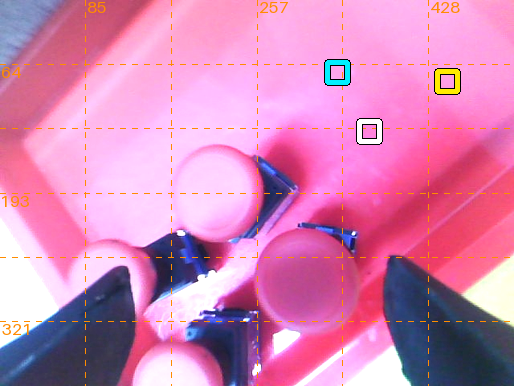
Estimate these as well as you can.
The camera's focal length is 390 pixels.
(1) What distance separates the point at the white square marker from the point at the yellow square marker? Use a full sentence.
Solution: As the crow flies, the point at the white square marker to the point at the yellow square marker is 47mm.
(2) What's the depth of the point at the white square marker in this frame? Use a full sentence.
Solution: The point at the white square marker sits 220mm from the camera.
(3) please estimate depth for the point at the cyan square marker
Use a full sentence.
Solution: The depth at the point at the cyan square marker is 226mm.
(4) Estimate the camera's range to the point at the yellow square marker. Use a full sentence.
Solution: In camera coordinates, the point at the yellow square marker has a depth of 211mm.
